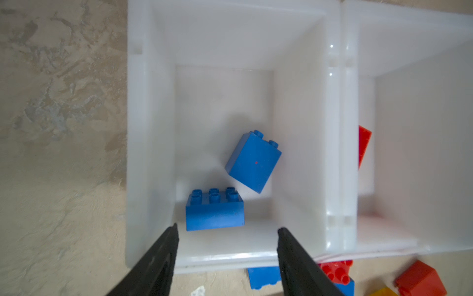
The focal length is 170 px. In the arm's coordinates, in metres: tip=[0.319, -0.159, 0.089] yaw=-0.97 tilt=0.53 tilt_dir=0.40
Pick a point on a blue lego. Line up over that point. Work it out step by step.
Blue lego: at (255, 156)
Where the gripper would land: (222, 213)
Gap right in the image ≈ 0.027 m
Gap up in the image ≈ 0.043 m
Image right, in the arm's axes = (cos(yaw), sin(yaw)) = (cos(-0.97), sin(-0.97)) = (0.565, -0.825)
Image up, in the arm's axes = (-sin(yaw), cos(yaw)) = (0.825, 0.565)
Move = gap right · image right + gap up · image up = 0.027 · (0.565, -0.825) + 0.043 · (0.825, 0.565) = (0.051, 0.002) m
New position = tip + move = (0.319, -0.159) + (0.051, 0.002) = (0.370, -0.157) m
Length of the move = √(0.051² + 0.002²) = 0.051 m
Already lined up (within 0.02 m)? 0.051 ≥ 0.02, so no
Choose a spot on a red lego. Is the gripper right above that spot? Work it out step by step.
Red lego: at (419, 282)
Where the gripper would land: (222, 213)
Gap right in the image ≈ 0.219 m
Gap up in the image ≈ -0.089 m
Image right, in the arm's axes = (cos(yaw), sin(yaw)) = (cos(-0.97), sin(-0.97)) = (0.565, -0.825)
Image up, in the arm's axes = (-sin(yaw), cos(yaw)) = (0.825, 0.565)
Move = gap right · image right + gap up · image up = 0.219 · (0.565, -0.825) + (-0.089) · (0.825, 0.565) = (0.050, -0.231) m
New position = tip + move = (0.319, -0.159) + (0.050, -0.231) = (0.369, -0.390) m
Length of the move = √(0.050² + (-0.231)²) = 0.236 m
Lined up (within 0.02 m)? 0.236 ≥ 0.02, so no
